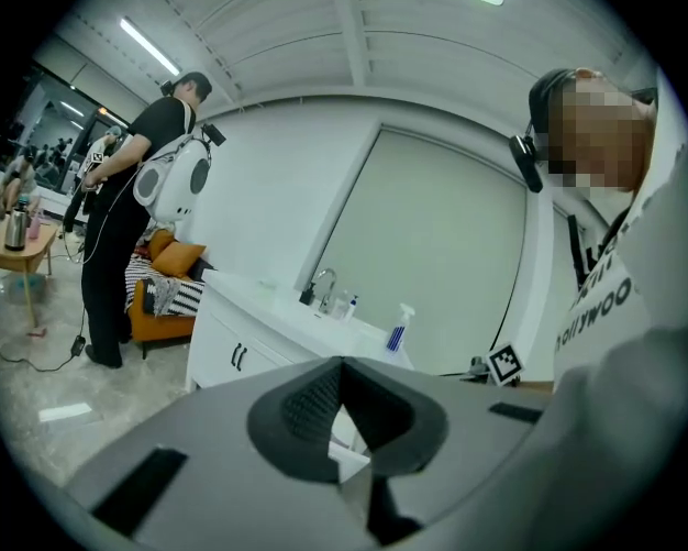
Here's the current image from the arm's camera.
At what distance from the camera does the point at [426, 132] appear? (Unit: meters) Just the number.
1.19
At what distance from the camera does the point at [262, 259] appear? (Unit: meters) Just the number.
1.17
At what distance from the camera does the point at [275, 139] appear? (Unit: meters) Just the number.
1.35
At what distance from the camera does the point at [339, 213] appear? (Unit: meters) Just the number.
1.29
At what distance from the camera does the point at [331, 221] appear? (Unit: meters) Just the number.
1.24
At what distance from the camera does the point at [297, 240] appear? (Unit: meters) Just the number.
1.13
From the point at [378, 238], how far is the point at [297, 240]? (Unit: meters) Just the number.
0.60
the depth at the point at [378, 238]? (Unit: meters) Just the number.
1.22
